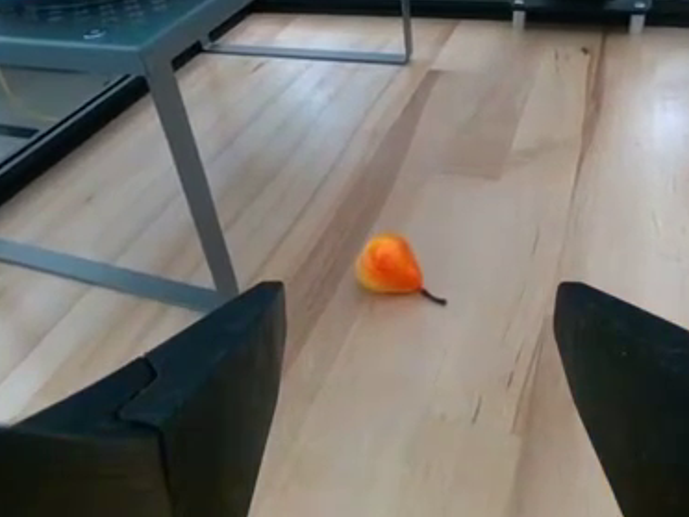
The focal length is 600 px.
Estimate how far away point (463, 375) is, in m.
0.280
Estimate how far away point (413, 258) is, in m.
0.320
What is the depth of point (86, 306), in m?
0.342
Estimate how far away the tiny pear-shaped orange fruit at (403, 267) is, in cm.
31.2
